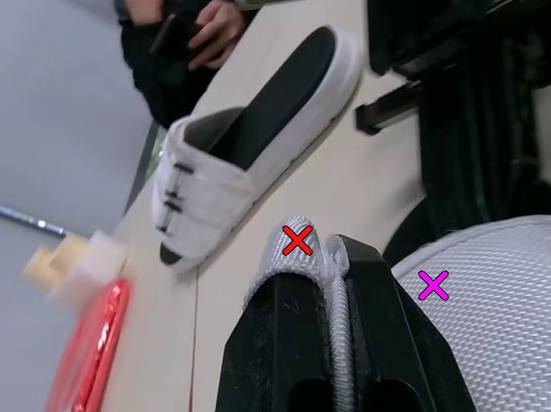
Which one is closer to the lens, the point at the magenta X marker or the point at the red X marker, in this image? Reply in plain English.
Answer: Between the point at the magenta X marker and the point at the red X marker, the one that comes first in depth is the point at the red X marker.
